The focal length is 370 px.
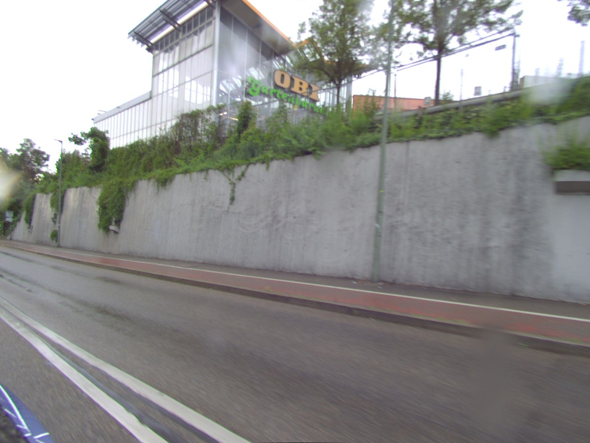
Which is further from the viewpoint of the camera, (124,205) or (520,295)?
(124,205)

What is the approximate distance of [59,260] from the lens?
1899 centimetres

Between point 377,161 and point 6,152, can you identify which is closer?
point 377,161

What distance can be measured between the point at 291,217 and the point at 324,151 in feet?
7.19

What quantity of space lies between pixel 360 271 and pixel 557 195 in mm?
4480

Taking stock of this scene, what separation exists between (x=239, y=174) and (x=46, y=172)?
43730 mm

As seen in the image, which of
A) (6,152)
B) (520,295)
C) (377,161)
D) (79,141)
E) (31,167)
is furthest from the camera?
(6,152)

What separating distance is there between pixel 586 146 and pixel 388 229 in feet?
13.5

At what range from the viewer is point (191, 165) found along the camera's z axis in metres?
17.0

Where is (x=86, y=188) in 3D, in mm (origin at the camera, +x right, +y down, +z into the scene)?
(-15085, -2307, 26925)

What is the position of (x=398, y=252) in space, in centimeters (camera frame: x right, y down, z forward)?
(246, 71, 868)

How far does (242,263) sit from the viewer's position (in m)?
12.7

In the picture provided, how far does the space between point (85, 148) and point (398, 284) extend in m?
24.9

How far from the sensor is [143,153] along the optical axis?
22.1 metres

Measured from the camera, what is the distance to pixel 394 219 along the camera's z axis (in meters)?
8.85

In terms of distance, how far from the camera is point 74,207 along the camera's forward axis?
91.9 ft

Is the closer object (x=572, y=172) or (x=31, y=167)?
(x=572, y=172)

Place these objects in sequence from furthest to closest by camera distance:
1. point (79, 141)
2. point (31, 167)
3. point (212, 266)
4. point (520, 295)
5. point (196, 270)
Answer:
point (31, 167) → point (79, 141) → point (212, 266) → point (196, 270) → point (520, 295)

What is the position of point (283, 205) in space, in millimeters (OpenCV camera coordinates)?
(-380, -503, 11688)

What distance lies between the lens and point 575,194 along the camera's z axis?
21.3ft

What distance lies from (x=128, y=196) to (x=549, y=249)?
1937 cm

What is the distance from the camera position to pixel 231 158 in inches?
584

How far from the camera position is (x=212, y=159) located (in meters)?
16.9
